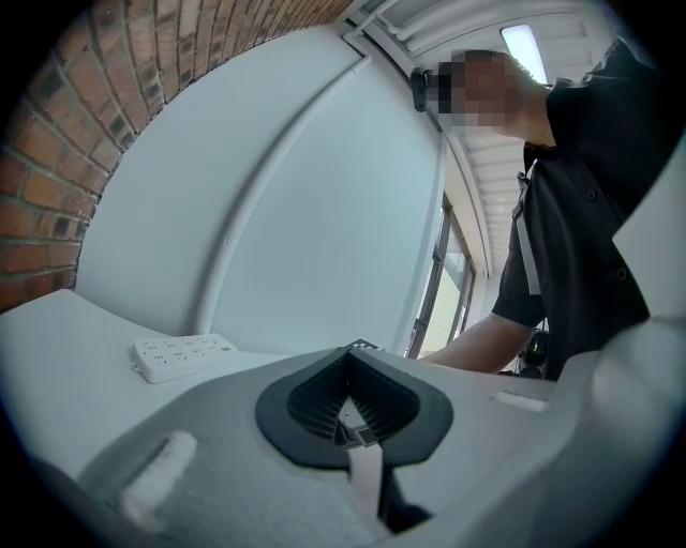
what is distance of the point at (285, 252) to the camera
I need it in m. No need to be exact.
Its depth is about 0.46 m.
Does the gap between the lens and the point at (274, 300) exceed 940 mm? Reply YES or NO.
NO
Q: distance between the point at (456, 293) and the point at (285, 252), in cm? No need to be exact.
I get 318 cm.
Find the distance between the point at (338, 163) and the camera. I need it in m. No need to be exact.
It's roughly 0.55 m from the lens.
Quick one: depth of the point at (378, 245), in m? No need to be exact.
That's 0.72 m.
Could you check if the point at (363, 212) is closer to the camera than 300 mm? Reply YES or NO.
NO
